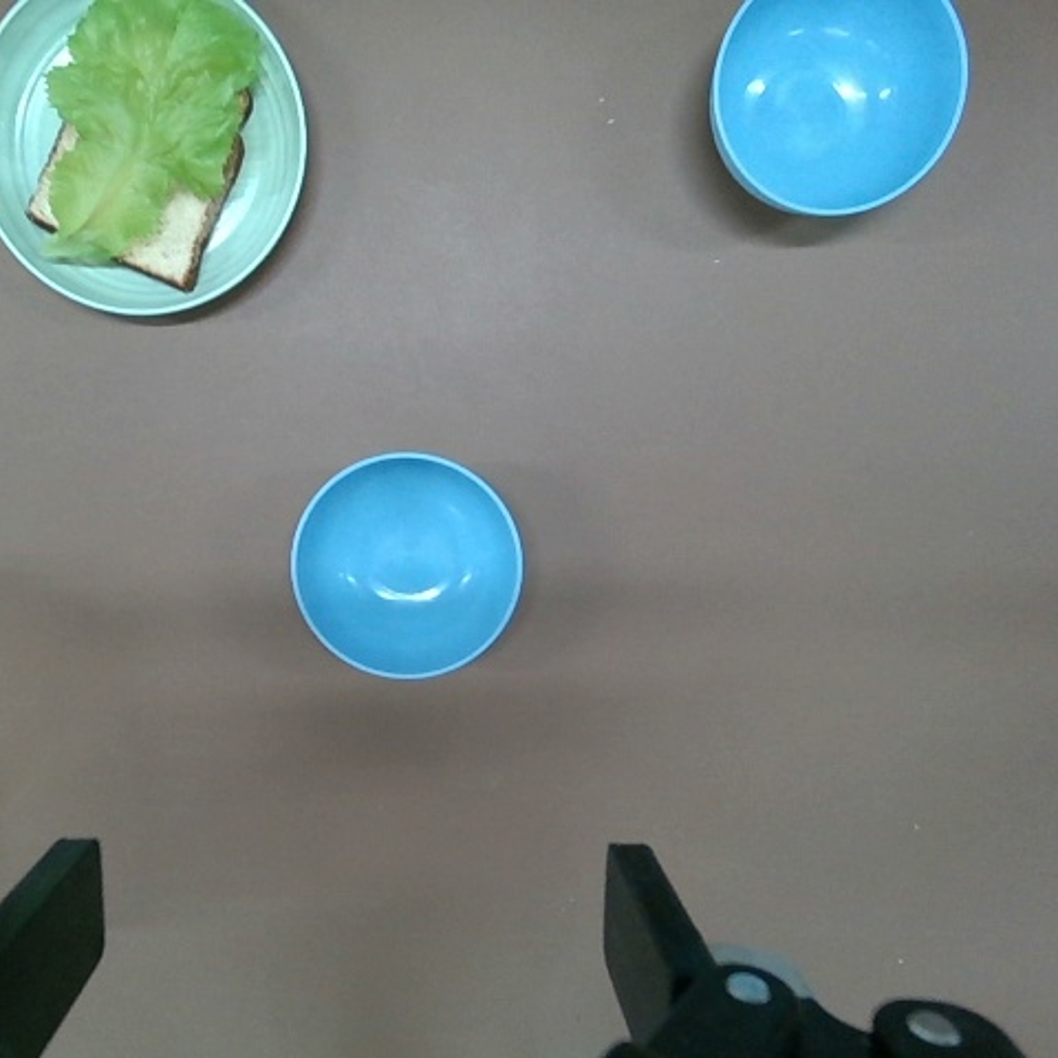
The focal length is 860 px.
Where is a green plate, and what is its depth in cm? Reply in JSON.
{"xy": [12, 131], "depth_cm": 51.9}
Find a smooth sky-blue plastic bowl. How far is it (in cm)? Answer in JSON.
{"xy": [408, 549], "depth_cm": 53.8}
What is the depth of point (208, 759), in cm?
57.9
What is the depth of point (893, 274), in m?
0.52
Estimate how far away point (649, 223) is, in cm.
51.9
